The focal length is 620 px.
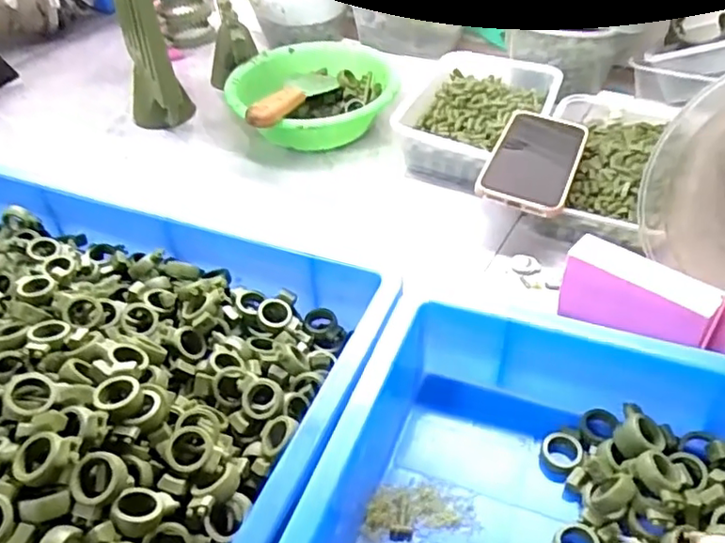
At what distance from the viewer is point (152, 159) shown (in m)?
0.714

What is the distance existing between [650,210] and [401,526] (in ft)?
0.989

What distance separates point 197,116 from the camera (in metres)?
0.799

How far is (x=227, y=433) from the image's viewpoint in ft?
1.338

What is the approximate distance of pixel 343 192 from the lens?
0.695 metres

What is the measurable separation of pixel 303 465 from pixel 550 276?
0.311 m

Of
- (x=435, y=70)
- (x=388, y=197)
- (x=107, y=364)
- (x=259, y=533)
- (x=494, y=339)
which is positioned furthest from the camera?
(x=435, y=70)

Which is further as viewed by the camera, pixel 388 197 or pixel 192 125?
pixel 192 125

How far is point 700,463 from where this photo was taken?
1.290 ft

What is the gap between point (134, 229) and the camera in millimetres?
546

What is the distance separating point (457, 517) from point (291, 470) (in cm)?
12.0

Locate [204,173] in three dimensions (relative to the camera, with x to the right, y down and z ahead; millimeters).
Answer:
(-178, -111, 700)

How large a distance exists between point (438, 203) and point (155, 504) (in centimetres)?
44.6

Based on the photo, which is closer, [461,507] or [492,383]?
[461,507]

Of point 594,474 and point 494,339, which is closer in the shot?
point 594,474

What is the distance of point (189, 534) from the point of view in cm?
33.7

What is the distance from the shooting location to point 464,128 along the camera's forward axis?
697 millimetres

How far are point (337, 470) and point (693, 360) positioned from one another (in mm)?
235

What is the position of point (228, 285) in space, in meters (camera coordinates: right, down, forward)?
(-0.112, 0.011, 0.520)

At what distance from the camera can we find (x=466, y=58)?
79.6 cm

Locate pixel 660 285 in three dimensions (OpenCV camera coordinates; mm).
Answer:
(217, 10, 453)

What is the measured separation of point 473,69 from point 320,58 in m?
0.199

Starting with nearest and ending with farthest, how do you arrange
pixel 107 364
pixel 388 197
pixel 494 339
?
pixel 107 364
pixel 494 339
pixel 388 197
